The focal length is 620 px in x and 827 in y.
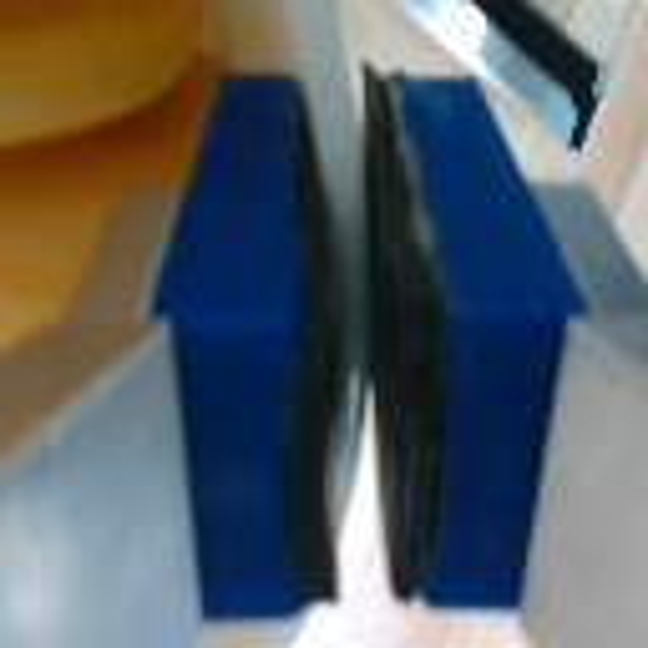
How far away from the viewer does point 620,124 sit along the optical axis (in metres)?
0.360

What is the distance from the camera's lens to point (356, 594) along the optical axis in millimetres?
414

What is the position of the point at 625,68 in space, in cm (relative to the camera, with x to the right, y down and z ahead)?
(16.7, -10.6, 35.1)

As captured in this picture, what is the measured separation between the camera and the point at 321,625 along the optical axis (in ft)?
1.366

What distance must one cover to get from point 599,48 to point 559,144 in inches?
1.98

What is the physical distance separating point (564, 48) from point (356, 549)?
252 mm

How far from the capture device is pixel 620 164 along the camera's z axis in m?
0.366

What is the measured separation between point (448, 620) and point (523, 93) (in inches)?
10.33

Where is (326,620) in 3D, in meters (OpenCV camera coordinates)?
(0.001, 0.148, 0.416)

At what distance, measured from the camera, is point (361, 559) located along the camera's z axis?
0.409 meters

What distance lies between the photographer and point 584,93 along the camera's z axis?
314mm

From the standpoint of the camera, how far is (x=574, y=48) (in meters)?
0.314

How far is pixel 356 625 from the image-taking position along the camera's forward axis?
0.419m

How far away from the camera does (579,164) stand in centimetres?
36.3

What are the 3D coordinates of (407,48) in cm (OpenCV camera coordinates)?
(4.5, -11.1, 34.1)
